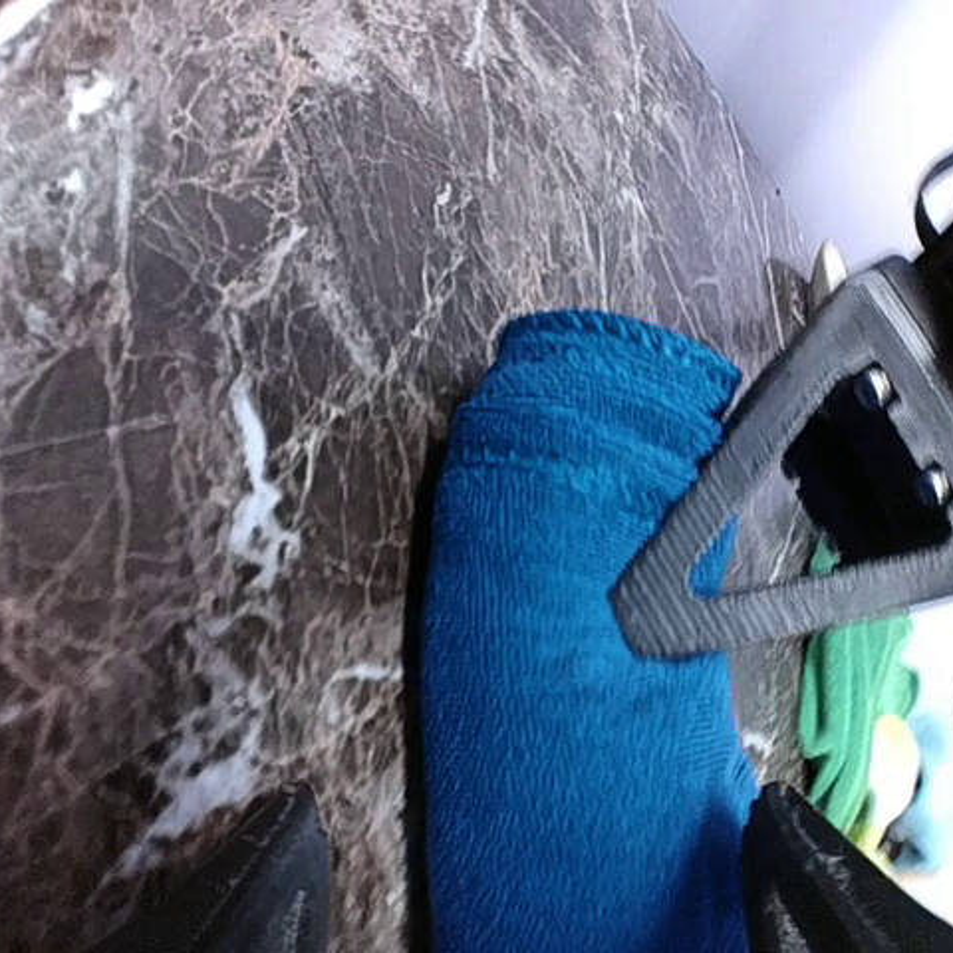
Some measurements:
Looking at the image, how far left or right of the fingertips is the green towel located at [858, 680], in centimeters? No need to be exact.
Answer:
Right: 16 centimeters.
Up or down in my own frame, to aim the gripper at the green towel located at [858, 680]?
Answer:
Down.
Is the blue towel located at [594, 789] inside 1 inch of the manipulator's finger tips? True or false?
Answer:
True.
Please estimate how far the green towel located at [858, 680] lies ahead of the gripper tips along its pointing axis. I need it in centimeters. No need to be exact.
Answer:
Approx. 17 centimeters.
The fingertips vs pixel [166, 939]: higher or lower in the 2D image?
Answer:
Higher.
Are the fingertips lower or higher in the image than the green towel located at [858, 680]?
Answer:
Lower.
